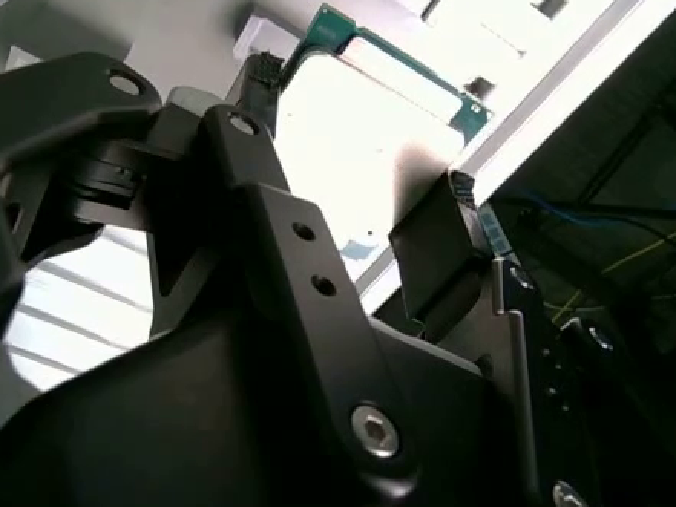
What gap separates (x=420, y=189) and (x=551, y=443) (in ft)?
0.298

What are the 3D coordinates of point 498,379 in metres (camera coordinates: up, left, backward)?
(-0.021, -0.026, -0.100)

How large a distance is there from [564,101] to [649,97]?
1.077 m

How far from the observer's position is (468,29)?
248mm

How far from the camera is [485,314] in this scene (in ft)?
0.399

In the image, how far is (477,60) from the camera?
256mm

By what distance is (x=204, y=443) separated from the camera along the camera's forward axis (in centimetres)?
6.5

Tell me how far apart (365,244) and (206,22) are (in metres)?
0.123

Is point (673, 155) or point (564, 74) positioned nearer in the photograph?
point (564, 74)

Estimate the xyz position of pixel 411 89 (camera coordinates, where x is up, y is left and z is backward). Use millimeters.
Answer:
(40, -18, -152)

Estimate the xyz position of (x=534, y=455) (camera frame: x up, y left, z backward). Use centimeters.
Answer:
(-2.7, -2.6, -8.2)

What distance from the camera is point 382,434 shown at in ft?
0.230

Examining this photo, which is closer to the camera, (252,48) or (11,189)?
(11,189)

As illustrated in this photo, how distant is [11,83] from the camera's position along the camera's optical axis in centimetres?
8.9

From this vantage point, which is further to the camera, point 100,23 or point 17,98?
point 100,23

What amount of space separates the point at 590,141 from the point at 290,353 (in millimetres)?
1310

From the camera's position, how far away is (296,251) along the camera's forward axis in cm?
8.7

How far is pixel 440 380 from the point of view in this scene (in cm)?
9.5

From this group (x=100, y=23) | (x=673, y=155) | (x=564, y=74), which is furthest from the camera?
(x=673, y=155)

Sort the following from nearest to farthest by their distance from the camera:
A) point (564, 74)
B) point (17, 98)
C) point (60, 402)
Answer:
point (60, 402)
point (17, 98)
point (564, 74)

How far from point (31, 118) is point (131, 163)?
22 millimetres

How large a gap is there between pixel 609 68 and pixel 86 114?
9.12 inches

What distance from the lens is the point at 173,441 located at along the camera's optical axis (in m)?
0.063
